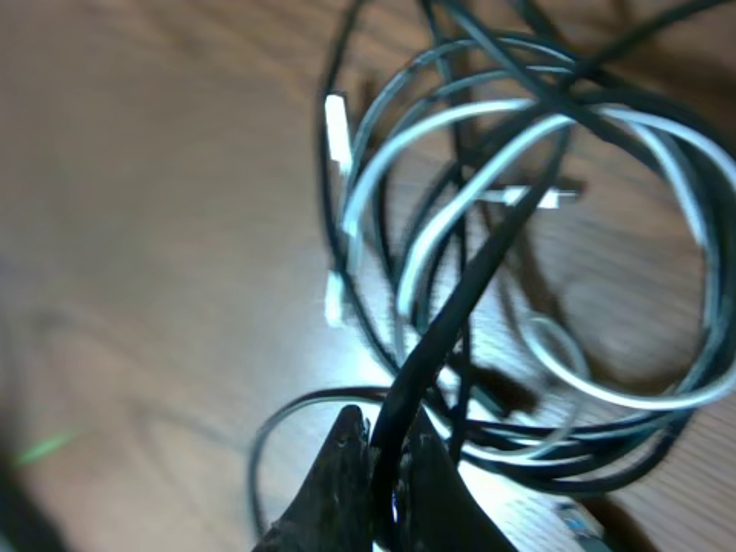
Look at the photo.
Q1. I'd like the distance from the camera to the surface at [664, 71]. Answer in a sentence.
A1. I'd estimate 0.155 meters.

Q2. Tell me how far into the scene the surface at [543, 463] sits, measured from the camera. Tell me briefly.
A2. 0.188 meters from the camera.

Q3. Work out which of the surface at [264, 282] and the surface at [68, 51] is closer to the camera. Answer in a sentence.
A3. The surface at [264, 282] is closer to the camera.

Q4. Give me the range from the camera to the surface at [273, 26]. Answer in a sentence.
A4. It's roughly 0.221 meters from the lens.

